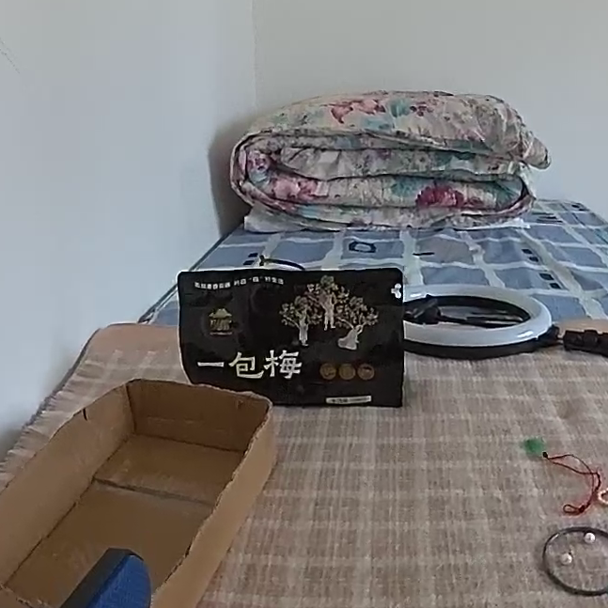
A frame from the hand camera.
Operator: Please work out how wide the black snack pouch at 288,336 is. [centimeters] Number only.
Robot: 14.2
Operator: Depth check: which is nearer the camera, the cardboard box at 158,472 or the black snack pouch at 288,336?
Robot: cardboard box
